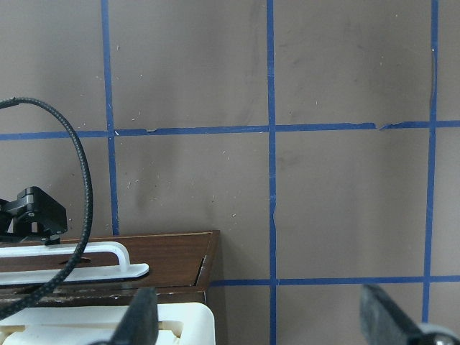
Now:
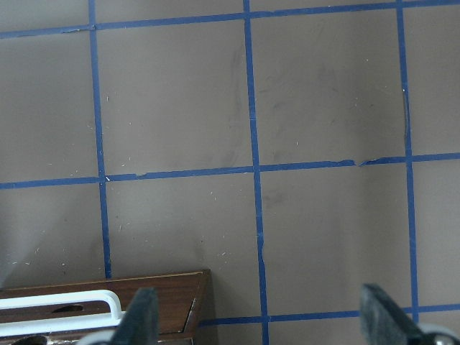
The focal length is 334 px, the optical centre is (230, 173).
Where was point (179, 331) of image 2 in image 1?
[191, 285]
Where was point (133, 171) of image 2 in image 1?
[143, 126]
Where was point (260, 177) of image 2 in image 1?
[275, 137]
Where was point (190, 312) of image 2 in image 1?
[202, 267]
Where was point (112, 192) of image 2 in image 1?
[121, 147]
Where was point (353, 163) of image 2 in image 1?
[373, 126]
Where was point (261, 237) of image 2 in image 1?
[274, 200]
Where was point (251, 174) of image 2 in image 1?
[267, 134]
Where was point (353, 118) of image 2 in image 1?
[377, 79]
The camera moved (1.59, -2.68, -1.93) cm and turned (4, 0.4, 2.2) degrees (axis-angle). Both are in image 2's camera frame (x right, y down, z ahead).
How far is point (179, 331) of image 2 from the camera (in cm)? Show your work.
Match in image 1: (191, 285)
Lens distortion: small
Corrected for the turn = (191, 285) rotated by (-4, -0.4, -2.2) degrees = (192, 313)
Parallax in y = 313 - 331 = -18 px
Pixels from centre = 313 - 173 = 140 px
Depth = (focal length * move down - pixels from centre * move ahead) / parallax = (334 * (-2.68) - 140 * (-1.93)) / (-18) = (-895.12 - (-270.2)) / (-18) = -624.92 / (-18) = 34.7 cm
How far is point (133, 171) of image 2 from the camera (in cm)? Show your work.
Match in image 1: (143, 126)
Lens distortion: small
Corrected for the turn = (143, 126) rotated by (-4, -0.4, -2.2) degrees = (140, 153)
Parallax in y = 153 - 171 = -18 px
Pixels from centre = 153 - 173 = -20 px
Depth = (focal length * move down - pixels from centre * move ahead) / parallax = (334 * (-2.68) - (-20) * (-1.93)) / (-18) = (-895.12 - 38.6) / (-18) = -933.72 / (-18) = 51.9 cm
